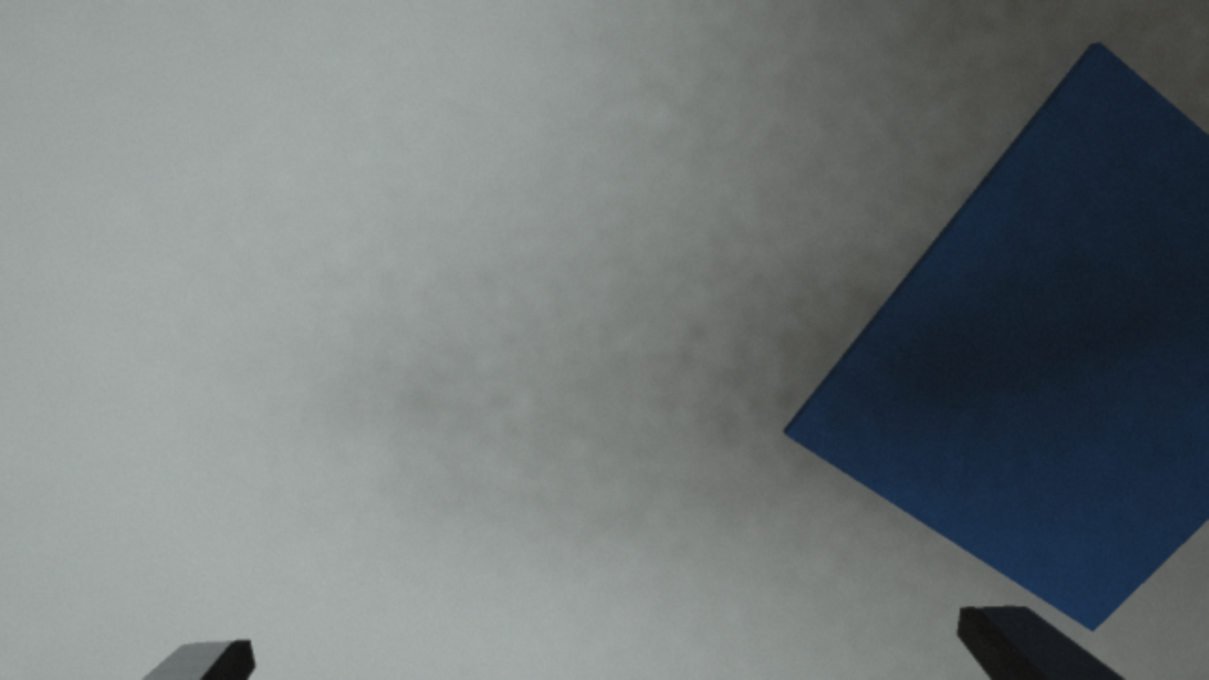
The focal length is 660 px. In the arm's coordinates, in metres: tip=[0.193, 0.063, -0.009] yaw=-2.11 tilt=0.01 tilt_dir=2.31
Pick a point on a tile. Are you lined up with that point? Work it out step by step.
Tile: pixel (1049, 354)
Spot straight below the gripper: (602, 458)
Gap right in the image ≈ 0.094 m
Gap up in the image ≈ 0.021 m
Image right, in the arm's axes = (cos(yaw), sin(yaw)) = (cos(-2.11), sin(-2.11)) = (-0.513, -0.858)
Image up, in the arm's axes = (-sin(yaw), cos(yaw)) = (0.858, -0.513)
Move = gap right × image right + gap up × image up = 0.094 × (-0.513, -0.858) + 0.021 × (0.858, -0.513) = (-0.030, -0.091) m
Target = tip + move = (0.193, 0.063) + (-0.030, -0.091) = (0.163, -0.028) m
Length of the move = √((-0.030)² + (-0.091)²) = 0.096 m
Lined up (within 0.02 m)? 0.096 ≥ 0.02, so no
